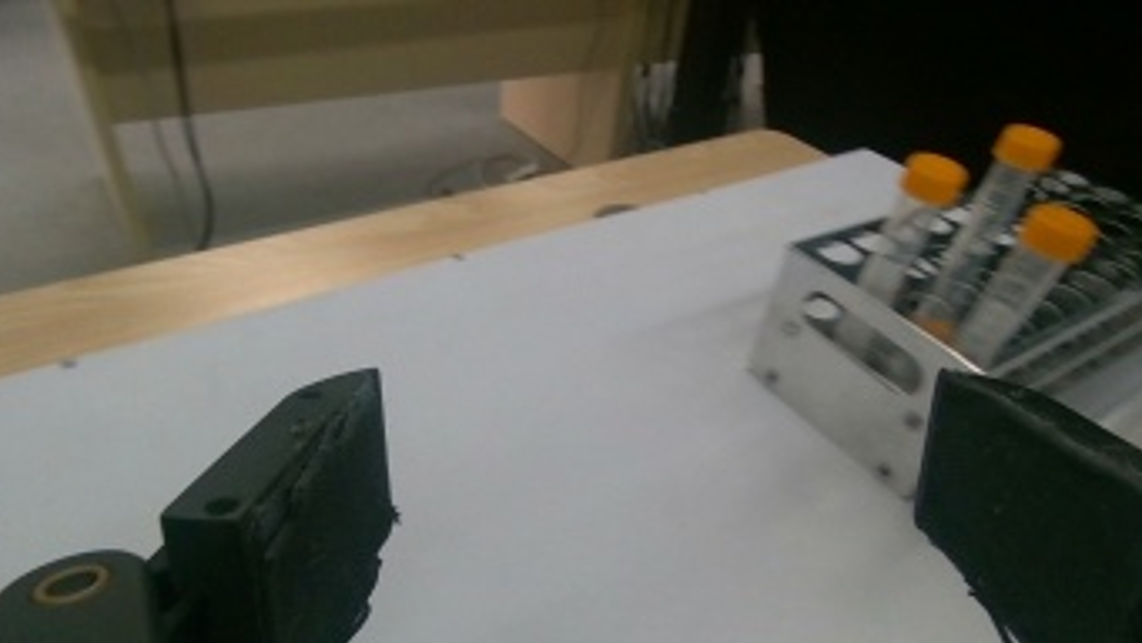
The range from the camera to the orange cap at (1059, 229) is 0.24 m.
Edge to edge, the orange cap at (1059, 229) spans 0.02 m.
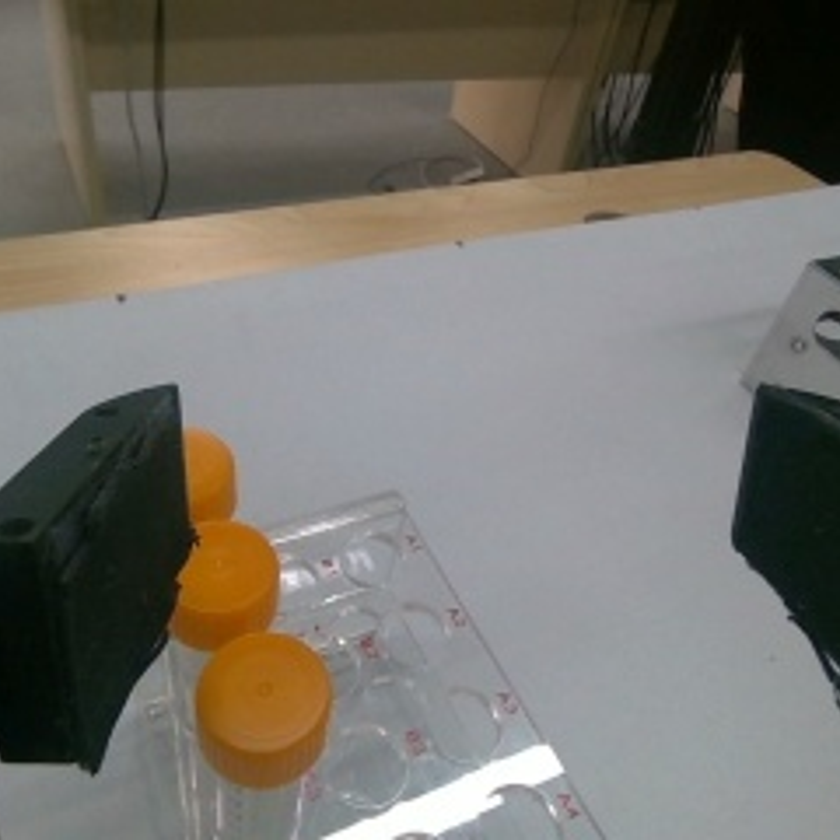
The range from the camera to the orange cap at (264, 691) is 0.11 m.
